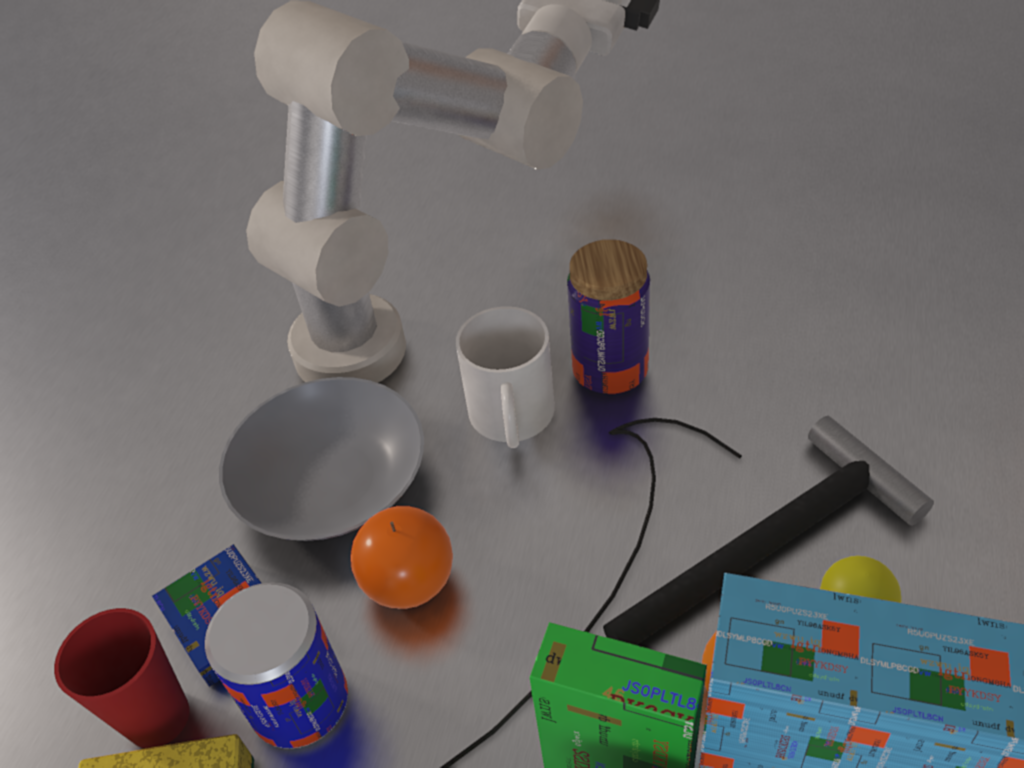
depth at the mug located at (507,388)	32.2 inches.
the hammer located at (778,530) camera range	30.3 inches.
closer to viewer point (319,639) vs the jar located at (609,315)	Point (319,639).
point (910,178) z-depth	42.8 inches.
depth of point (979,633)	19.2 inches.
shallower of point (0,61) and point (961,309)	Point (961,309).
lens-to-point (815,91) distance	48.0 inches.
